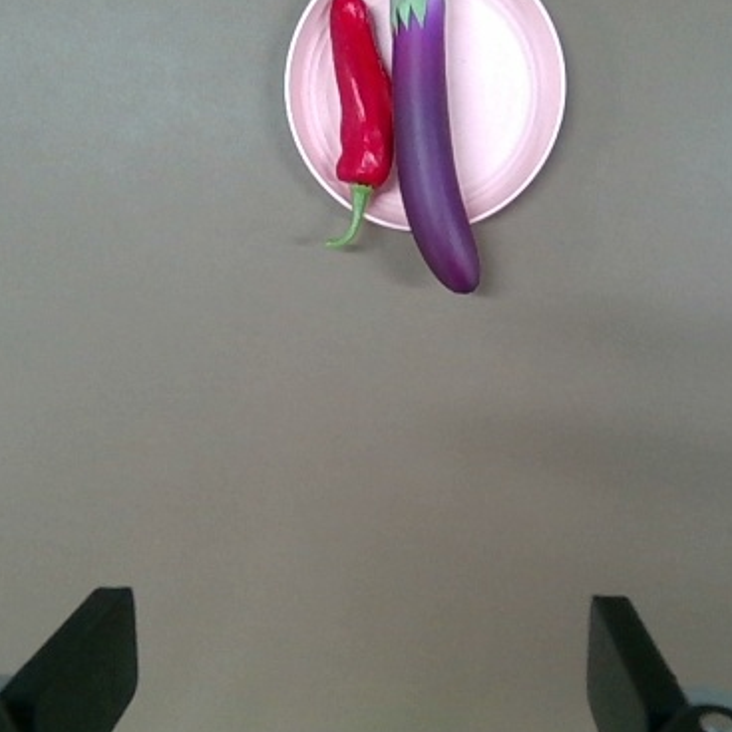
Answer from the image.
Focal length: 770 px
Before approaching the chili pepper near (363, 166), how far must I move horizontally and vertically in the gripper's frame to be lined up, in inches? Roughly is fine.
Move the gripper 1 in to the left and 6 in up.

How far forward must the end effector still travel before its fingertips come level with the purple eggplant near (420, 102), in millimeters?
The purple eggplant near (420, 102) is 368 mm ahead.

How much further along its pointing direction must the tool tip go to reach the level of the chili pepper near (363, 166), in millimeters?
About 398 mm, forward only.

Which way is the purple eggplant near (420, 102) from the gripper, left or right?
I'd say right.

